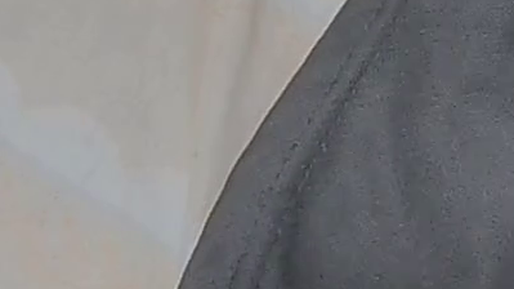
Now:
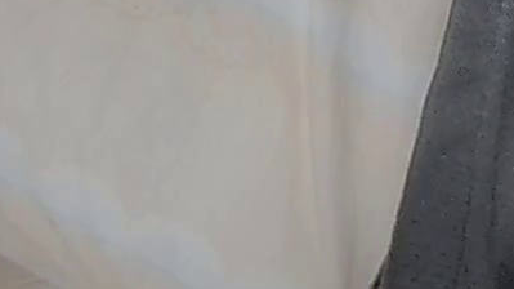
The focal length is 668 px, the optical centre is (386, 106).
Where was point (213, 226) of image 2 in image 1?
out of view
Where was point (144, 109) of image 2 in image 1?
out of view
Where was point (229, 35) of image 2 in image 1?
[87, 252]
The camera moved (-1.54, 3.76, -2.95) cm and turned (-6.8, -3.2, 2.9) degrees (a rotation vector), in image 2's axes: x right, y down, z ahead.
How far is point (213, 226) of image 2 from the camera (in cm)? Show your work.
Match in image 1: out of view, so can't triangulate
Depth ≈ 16.5 cm
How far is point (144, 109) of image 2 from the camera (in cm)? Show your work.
Match in image 1: out of view, so can't triangulate
Depth ≈ 16.7 cm
